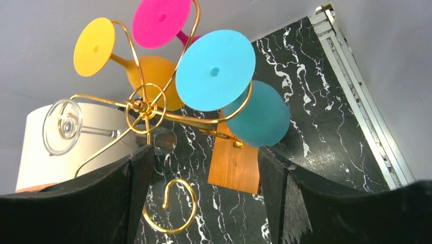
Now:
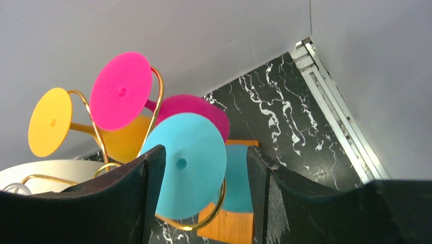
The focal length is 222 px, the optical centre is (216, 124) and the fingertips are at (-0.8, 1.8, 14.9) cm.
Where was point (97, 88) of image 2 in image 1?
[138, 13]
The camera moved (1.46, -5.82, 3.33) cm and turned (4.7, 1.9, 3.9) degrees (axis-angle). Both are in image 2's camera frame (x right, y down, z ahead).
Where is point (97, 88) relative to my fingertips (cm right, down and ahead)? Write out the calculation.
Match in image 1: (138, 13)
Lens distortion: small
Corrected for the turn = (138, 13) rotated by (-4.7, -1.9, -3.9) degrees = (126, 39)
Parallax in y = 39 − 88 = -49 px
Pixels from centre = 39 − 124 = -85 px
Depth = (focal length × move down − pixels from centre × move ahead) / parallax = (222 × (-5.82) − (-85) × 3.33) / (-49) = (-1292.04 − (-283.05)) / (-49) = -1008.99 / (-49) = 20.6 cm
Right of the camera ≈ -11.2 cm
Down from the camera ≈ -3.4 cm
From the fingertips = (right, down, depth) − fingertips = (-11.2, -3.4, 20.6) − (-0.8, 1.8, 14.9) = (-10.4, -5.2, 5.7) cm
Is that point where the fingertips would close? no
